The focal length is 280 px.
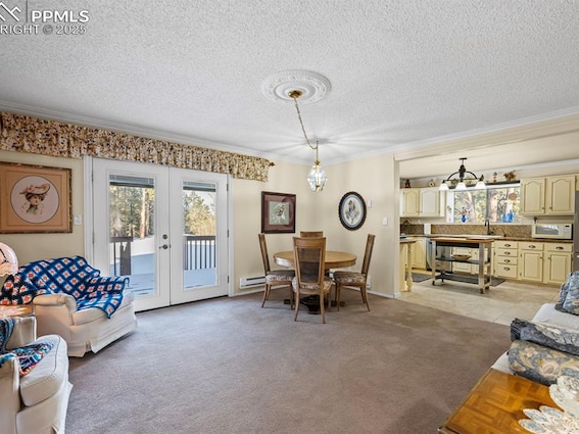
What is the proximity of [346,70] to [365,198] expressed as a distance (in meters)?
3.03

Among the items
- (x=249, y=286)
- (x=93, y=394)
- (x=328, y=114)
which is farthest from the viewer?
(x=249, y=286)

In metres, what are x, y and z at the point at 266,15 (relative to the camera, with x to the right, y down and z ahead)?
(-0.14, -1.20, 1.67)

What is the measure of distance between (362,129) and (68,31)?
3107mm

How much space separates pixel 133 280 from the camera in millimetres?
3769

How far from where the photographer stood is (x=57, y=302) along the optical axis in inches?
98.2

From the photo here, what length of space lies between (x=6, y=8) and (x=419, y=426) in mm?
3478

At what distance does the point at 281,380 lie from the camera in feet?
7.22

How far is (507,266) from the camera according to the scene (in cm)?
587

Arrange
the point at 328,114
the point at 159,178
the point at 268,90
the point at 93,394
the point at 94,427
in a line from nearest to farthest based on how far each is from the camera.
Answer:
1. the point at 94,427
2. the point at 93,394
3. the point at 268,90
4. the point at 328,114
5. the point at 159,178

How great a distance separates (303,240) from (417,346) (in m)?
1.61

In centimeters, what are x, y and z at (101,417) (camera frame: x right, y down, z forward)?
(-120, 128, 178)

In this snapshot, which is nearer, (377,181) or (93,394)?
(93,394)

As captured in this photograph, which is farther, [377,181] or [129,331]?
[377,181]

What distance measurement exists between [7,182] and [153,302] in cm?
212

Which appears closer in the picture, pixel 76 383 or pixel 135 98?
pixel 76 383

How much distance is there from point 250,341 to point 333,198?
11.2ft

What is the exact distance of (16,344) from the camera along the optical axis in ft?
5.63

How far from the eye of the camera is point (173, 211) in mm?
4057

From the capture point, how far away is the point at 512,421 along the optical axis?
1042mm

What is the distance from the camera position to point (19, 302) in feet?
8.29

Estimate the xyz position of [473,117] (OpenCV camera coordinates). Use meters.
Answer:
(2.19, -1.18, 3.34)

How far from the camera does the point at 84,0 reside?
1542mm
